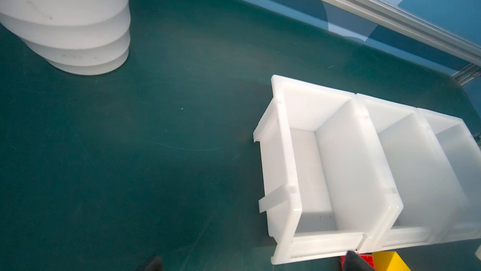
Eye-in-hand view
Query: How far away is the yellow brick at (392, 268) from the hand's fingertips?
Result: Estimated at 21.9 cm.
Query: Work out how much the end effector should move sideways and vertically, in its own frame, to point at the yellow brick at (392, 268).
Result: It's 16.7 cm to the right and 12.2 cm down in the gripper's frame.
